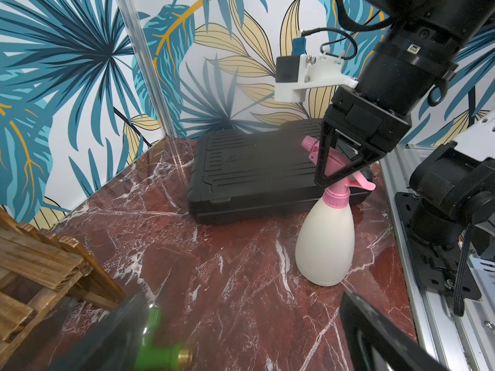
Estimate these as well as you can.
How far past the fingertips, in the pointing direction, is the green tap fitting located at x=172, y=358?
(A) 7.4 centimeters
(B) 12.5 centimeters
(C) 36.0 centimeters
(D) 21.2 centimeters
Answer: A
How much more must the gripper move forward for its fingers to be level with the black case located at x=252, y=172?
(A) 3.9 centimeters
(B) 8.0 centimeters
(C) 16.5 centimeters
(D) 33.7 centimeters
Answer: D
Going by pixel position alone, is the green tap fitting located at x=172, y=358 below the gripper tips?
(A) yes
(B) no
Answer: A
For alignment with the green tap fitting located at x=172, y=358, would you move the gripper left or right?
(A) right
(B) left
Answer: B
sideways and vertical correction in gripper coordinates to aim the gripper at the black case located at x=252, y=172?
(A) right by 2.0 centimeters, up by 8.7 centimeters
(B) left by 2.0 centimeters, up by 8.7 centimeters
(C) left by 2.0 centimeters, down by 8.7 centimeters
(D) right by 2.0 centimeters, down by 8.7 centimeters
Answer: D
